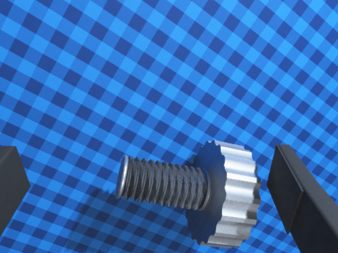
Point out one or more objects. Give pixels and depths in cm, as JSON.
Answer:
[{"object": "bolt", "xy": [204, 190], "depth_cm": 12.3}]

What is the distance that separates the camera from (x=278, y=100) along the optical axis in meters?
0.15

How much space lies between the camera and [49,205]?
0.489 ft

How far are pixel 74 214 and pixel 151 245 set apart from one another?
0.164 ft

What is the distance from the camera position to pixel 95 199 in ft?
0.50

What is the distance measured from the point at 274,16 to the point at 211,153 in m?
0.07

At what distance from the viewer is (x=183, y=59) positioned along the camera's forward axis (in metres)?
0.13

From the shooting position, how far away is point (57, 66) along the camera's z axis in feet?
0.41

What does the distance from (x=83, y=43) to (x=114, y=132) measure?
0.04m

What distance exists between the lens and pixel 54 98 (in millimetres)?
129

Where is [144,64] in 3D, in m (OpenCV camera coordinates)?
(-0.012, -0.029, 0.130)

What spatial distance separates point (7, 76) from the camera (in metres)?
0.12

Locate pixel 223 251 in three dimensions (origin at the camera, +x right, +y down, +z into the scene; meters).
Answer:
(0.035, 0.081, 0.180)

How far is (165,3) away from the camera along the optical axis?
12.1 cm

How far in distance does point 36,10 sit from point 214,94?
0.09 m
